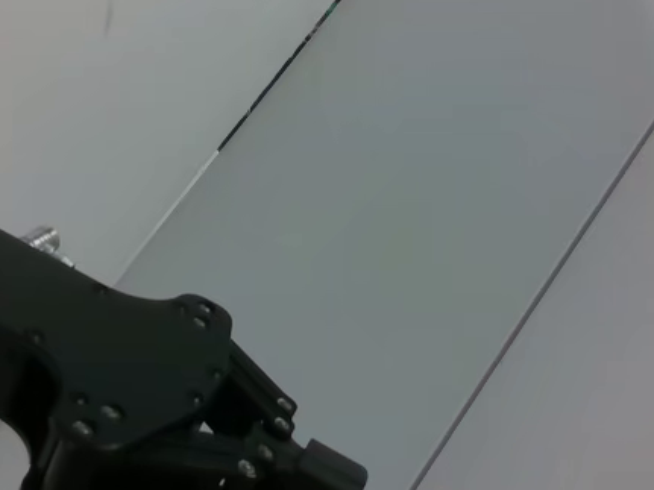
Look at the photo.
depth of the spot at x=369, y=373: 656 mm
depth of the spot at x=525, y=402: 586 mm
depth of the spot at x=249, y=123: 890 mm
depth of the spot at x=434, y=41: 822 mm
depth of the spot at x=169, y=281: 817 mm
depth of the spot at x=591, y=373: 576 mm
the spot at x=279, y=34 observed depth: 900 mm
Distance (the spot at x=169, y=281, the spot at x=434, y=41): 319 mm
